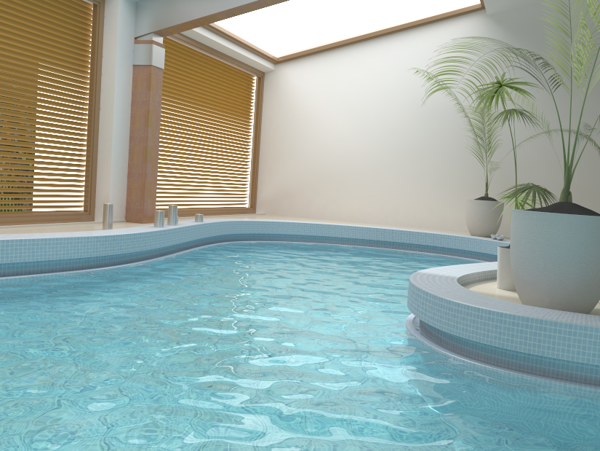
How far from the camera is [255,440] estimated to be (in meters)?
2.44

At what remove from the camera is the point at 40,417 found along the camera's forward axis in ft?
8.32

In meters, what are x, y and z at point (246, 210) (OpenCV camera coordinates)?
(-1.11, -0.30, 13.52)

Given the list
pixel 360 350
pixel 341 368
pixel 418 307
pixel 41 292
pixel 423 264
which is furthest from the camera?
pixel 423 264

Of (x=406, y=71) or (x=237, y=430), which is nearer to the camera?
(x=237, y=430)

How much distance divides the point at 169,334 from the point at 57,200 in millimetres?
5266

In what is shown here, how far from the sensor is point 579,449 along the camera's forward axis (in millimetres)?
2529

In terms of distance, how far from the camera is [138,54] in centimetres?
903

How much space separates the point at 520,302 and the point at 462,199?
27.0ft

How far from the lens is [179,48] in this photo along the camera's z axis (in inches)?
434

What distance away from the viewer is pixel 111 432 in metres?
2.43

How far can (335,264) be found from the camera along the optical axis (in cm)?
800

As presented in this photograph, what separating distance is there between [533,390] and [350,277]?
377 centimetres

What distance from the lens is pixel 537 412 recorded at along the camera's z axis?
2.93 meters

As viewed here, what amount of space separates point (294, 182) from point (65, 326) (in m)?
9.81

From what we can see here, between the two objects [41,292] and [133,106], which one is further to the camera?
[133,106]

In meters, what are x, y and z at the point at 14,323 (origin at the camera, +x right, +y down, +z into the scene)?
(-1.75, 0.60, 4.02)

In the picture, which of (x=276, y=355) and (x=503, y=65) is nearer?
(x=276, y=355)

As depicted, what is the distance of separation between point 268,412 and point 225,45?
9731 millimetres

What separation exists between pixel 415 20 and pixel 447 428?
36.4ft

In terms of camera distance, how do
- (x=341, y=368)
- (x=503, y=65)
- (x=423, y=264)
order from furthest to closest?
(x=503, y=65), (x=423, y=264), (x=341, y=368)

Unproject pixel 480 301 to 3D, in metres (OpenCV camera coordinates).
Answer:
(1.10, 0.46, 3.89)

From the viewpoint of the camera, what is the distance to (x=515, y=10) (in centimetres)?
1195
